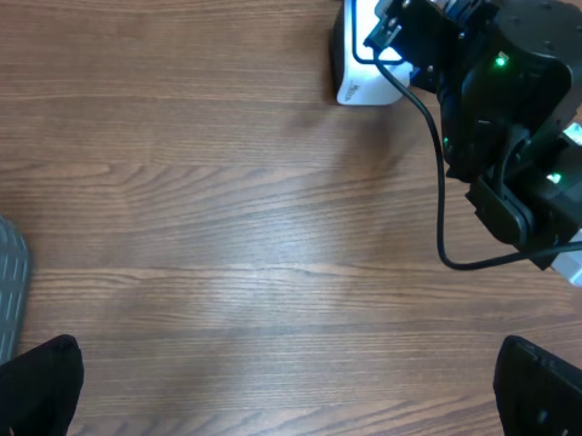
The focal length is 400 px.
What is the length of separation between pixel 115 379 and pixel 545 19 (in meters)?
0.489

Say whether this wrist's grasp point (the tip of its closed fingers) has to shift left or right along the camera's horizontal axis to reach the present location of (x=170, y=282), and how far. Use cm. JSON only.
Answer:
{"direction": "left", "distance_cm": 13.5}

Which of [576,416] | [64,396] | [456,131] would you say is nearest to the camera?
[576,416]

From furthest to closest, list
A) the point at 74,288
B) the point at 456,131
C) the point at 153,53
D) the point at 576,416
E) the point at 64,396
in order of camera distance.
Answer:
the point at 153,53
the point at 74,288
the point at 456,131
the point at 64,396
the point at 576,416

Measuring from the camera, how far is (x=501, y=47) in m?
0.248

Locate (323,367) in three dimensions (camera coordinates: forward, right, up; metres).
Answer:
(0.459, 0.037, -0.175)

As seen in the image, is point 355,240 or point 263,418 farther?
point 355,240

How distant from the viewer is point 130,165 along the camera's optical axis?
1.531ft

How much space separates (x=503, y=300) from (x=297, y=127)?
1.150ft

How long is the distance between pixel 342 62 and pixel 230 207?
0.224m

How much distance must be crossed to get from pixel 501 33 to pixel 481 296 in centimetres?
36.1

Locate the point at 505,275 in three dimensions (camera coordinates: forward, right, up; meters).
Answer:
(0.523, 0.282, -0.076)

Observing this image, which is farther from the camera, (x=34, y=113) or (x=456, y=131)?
(x=34, y=113)

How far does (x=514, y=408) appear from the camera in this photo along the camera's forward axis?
0.083m

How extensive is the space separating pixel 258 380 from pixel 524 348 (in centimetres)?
40.3

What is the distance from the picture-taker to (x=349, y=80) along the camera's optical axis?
483mm

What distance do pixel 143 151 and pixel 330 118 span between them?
242mm

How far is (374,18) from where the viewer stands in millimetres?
474

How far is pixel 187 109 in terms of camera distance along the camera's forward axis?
493 millimetres

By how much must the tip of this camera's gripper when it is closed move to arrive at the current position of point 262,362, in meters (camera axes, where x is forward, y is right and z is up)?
(0.353, -0.030, -0.131)

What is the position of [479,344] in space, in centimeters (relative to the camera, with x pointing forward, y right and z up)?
(49.8, 23.7, -16.0)

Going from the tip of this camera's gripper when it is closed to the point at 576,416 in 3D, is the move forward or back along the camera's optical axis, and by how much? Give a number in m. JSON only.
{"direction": "back", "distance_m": 0.028}

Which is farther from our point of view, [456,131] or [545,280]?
[545,280]

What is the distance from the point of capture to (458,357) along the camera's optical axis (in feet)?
1.605

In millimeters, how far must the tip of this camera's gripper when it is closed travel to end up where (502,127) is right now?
262

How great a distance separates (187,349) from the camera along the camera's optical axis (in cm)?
43.7

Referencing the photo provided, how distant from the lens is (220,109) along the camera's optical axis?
50.1cm
